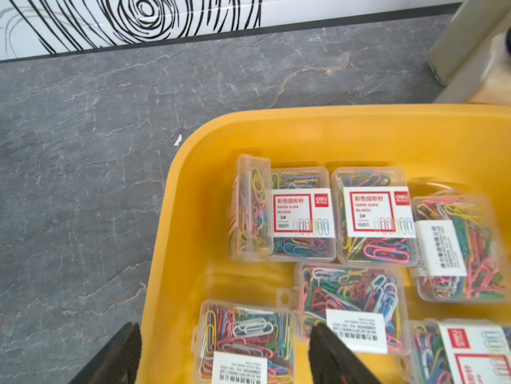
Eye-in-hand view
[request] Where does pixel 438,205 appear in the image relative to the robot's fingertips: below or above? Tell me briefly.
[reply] In the image, pixel 438,205 is above the robot's fingertips.
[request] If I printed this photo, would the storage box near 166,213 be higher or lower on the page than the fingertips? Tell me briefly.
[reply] The storage box near 166,213 is higher in the photo.
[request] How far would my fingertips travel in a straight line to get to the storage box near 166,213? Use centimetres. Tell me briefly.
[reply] My estimate: 8.1cm.
